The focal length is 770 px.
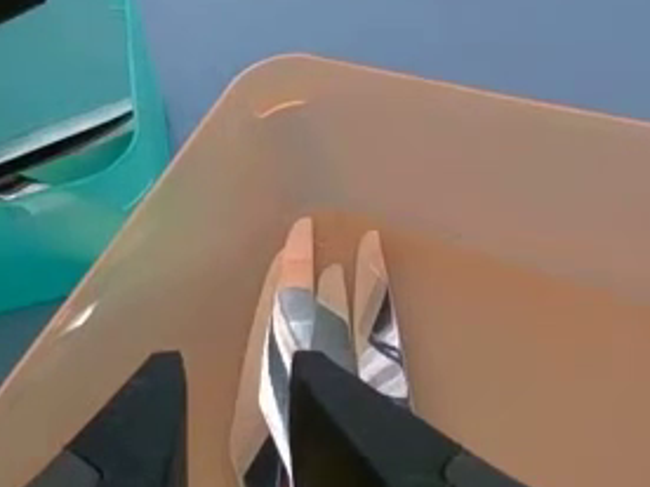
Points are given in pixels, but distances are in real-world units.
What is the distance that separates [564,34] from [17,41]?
228mm

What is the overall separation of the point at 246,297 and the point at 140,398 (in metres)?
0.196

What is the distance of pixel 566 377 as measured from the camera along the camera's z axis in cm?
24.7

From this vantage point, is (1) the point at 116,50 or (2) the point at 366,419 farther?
(1) the point at 116,50

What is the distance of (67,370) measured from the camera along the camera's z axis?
0.217 metres

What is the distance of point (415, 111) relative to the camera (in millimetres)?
254

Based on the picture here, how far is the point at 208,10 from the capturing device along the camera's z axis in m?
0.395

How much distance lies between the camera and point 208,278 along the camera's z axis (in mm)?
266

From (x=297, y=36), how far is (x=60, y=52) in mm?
112

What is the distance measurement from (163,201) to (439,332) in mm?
99

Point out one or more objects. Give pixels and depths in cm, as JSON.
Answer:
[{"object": "brown tray", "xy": [632, 278], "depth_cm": 26.1}]

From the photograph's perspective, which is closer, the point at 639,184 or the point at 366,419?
the point at 366,419

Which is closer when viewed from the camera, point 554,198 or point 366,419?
point 366,419

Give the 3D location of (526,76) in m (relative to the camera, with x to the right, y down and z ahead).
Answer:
(0.076, -0.065, 0.328)

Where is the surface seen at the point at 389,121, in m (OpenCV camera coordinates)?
(0.019, -0.040, 0.261)

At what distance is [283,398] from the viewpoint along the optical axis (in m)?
0.239

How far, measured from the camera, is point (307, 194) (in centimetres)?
29.3

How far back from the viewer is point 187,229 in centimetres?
25.2
